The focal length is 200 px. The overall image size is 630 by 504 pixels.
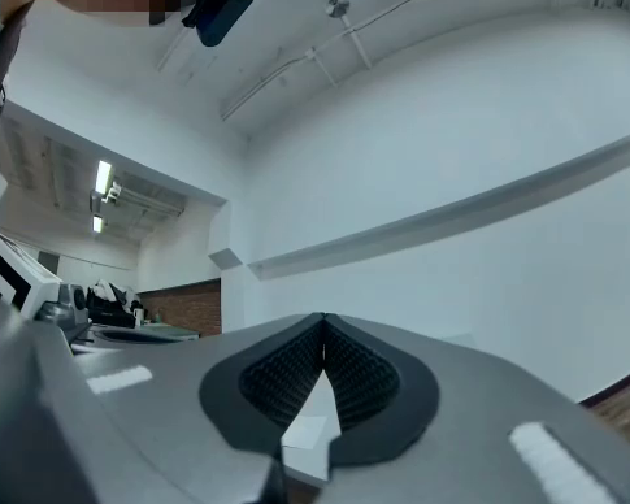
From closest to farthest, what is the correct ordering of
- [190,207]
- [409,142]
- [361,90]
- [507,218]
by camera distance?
1. [507,218]
2. [409,142]
3. [361,90]
4. [190,207]

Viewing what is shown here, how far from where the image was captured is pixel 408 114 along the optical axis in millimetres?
1058

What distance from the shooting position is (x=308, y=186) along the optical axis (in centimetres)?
149.0

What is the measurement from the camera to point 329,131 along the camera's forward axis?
145.7 cm

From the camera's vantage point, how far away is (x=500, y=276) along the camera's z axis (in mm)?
812

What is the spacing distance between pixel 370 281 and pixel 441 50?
1.984 m

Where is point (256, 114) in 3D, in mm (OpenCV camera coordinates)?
(-704, -1533, 1869)

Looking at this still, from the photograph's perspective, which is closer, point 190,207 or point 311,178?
point 311,178

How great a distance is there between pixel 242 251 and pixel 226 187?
686mm

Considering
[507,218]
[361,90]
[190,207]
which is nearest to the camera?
[507,218]

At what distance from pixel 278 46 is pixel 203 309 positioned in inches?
126.02

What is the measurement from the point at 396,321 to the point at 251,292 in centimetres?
123.6

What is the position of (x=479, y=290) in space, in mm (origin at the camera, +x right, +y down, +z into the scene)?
(888, 244, 874)

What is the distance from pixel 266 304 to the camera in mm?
1785

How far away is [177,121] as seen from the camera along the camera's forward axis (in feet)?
4.704

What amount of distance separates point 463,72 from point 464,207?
3.430 ft

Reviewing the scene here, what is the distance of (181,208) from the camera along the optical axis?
3.275m

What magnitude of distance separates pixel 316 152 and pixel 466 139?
3.719 ft

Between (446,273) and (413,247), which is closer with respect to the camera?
(446,273)

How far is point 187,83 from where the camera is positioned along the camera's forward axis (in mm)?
1457

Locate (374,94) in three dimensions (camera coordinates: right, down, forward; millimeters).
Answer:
(478, -1280, 1236)

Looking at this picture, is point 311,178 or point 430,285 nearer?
point 430,285

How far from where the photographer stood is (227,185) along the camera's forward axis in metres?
1.878
